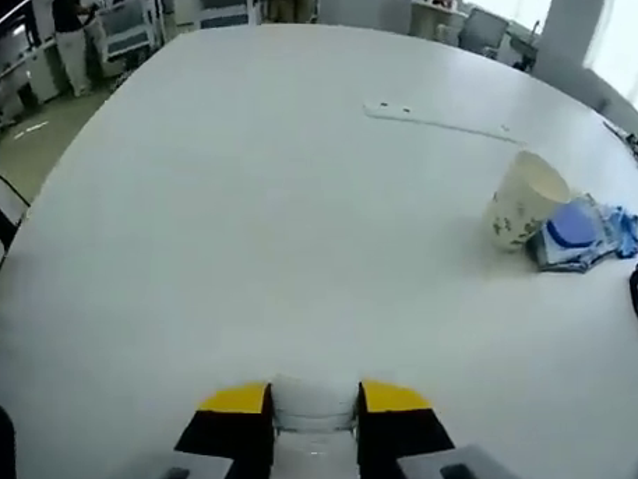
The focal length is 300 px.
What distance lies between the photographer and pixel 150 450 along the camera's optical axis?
130 mm

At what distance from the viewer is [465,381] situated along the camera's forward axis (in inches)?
6.90

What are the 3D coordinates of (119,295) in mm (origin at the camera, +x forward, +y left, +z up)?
(193, 160, -43)

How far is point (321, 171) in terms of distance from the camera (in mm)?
292

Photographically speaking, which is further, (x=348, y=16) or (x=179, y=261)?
(x=348, y=16)

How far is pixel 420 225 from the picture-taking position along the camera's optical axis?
0.851 ft

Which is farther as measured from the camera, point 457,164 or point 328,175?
point 457,164

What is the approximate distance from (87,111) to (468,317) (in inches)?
124.37

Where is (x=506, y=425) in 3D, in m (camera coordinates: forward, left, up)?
(0.153, -0.140, -0.135)

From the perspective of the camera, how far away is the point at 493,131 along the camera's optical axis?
40.1cm

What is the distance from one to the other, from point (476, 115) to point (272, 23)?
2.618 meters

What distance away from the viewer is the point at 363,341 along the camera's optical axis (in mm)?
192

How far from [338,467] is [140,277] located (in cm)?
20.2

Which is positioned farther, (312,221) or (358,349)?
(312,221)

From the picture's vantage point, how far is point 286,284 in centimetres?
21.4

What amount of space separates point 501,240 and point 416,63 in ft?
1.688

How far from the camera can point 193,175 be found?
0.277 metres

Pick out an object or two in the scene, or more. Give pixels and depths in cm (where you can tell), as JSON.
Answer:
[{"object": "white table", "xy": [250, 187], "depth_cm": 27.1}, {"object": "thin white strip", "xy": [440, 123], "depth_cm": 38.4}, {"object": "blue pack", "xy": [578, 232]}, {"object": "paper cup", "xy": [520, 199], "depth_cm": 20.2}]
